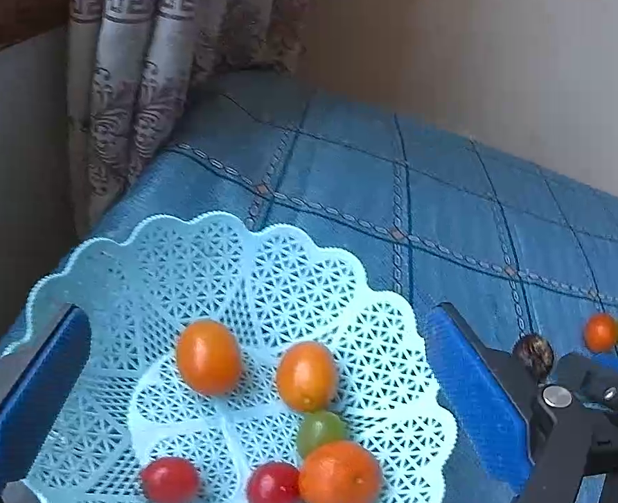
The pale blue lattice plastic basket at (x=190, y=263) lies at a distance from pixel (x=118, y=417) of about 10.1 centimetres.
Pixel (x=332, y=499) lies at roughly 16.8 centimetres from the camera.
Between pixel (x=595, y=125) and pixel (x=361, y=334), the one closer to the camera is pixel (x=361, y=334).
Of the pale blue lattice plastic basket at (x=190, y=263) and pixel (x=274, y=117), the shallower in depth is the pale blue lattice plastic basket at (x=190, y=263).
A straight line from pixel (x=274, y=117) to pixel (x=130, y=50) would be 21.7 centimetres long.
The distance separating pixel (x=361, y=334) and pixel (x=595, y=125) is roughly 130.7 centimetres.
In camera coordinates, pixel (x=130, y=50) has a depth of 26.2 centimetres.
